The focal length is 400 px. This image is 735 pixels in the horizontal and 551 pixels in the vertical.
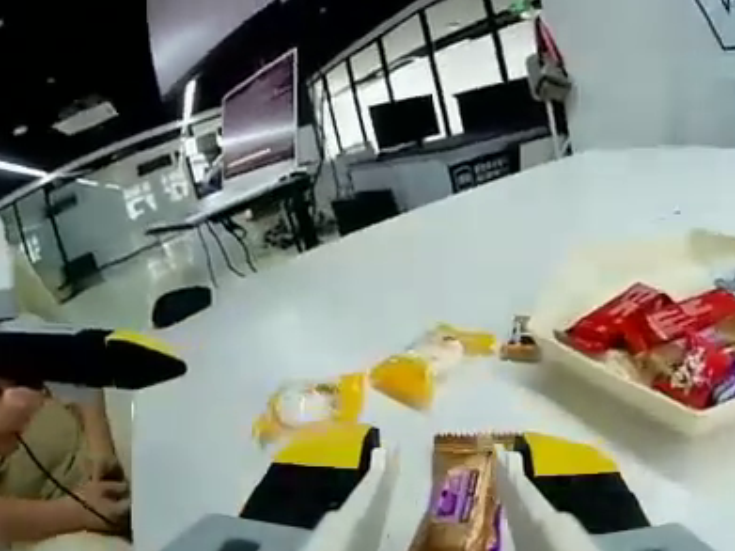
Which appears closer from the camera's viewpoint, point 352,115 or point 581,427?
point 581,427

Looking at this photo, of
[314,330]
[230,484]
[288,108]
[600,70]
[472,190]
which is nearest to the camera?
[230,484]

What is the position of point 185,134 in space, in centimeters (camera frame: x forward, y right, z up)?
(508.1, -272.2, 195.4)

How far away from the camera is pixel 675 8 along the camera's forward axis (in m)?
1.449

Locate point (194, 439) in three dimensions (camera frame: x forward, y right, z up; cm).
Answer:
(25.3, -13.0, -11.8)

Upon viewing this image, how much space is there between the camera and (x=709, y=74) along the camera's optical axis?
1.479m

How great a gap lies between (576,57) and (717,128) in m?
1.069

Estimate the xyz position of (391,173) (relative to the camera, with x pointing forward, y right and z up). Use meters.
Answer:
(2.625, 0.156, 0.684)

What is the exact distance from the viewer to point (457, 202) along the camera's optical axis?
73.1cm

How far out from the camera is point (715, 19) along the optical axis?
4.209 ft

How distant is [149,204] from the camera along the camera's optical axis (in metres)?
4.978

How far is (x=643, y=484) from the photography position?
0.399 feet

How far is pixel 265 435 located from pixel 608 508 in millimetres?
217

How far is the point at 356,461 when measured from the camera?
0.285 ft

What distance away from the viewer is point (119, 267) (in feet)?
15.605

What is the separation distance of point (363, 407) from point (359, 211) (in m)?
2.524

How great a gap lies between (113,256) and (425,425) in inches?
230.52

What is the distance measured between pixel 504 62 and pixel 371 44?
2121 millimetres

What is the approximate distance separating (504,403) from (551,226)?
32.6 cm

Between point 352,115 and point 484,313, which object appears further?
point 352,115

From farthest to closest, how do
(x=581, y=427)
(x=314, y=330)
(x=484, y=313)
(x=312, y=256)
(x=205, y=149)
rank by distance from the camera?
(x=205, y=149), (x=312, y=256), (x=314, y=330), (x=484, y=313), (x=581, y=427)

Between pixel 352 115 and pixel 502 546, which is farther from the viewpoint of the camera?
pixel 352 115

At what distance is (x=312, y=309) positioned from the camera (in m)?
0.424
